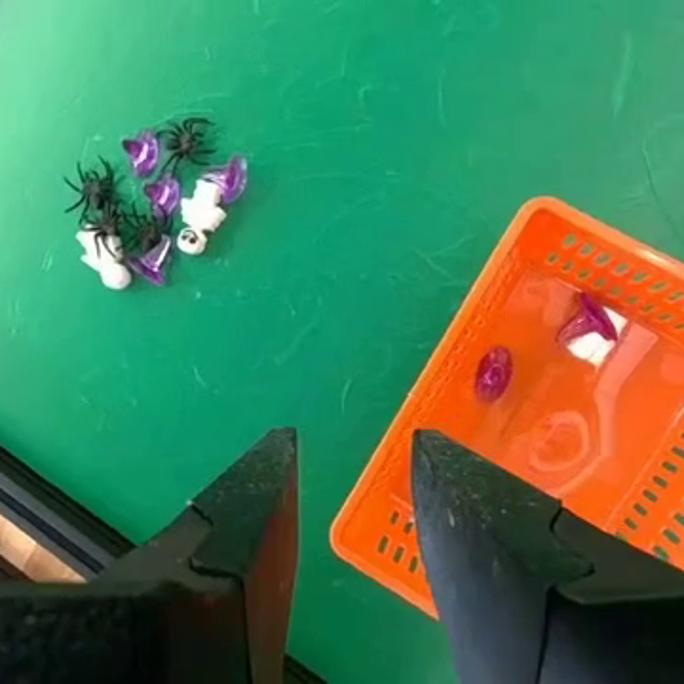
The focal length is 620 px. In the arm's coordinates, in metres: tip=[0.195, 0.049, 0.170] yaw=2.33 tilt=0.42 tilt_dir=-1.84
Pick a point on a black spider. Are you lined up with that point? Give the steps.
Black spider: at (183, 139)
Spot straight below the gripper: (403, 402)
Error right in the image ~ -0.110 m
Error up in the image ~ 0.125 m
Image right, in the arm's axes = (cos(yaw), sin(yaw)) = (cos(2.33), sin(2.33)) = (-0.688, 0.725)
Image up, in the arm's axes = (-sin(yaw), cos(yaw)) = (-0.725, -0.688)
Move = error right * image right + error up * image up = -0.110 * (-0.688, 0.725) + 0.125 * (-0.725, -0.688) = (-0.015, -0.166) m
Goal = tip + move = (0.195, 0.049) + (-0.015, -0.166) = (0.180, -0.117) m
Distance to move = sqrt((-0.015)**2 + (-0.166)**2) = 0.167 m
Lined up (within 0.02 m)? 0.167 >= 0.02, so no
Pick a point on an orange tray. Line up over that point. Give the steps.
Orange tray: at (646, 434)
Spot straight below the gripper: (403, 402)
Error right in the image ~ 0.097 m
Error up in the image ~ -0.017 m
Image right, in the arm's axes = (cos(yaw), sin(yaw)) = (cos(2.33), sin(2.33)) = (-0.688, 0.725)
Image up, in the arm's axes = (-sin(yaw), cos(yaw)) = (-0.725, -0.688)
Move = error right * image right + error up * image up = 0.097 * (-0.688, 0.725) + (-0.017) * (-0.725, -0.688) = (-0.054, 0.082) m
Goal = tip + move = (0.195, 0.049) + (-0.054, 0.082) = (0.141, 0.131) m
Distance to move = sqrt((-0.054)**2 + 0.082**2) = 0.098 m
Lined up before moving (within 0.02 m)? 0.098 >= 0.02, so no
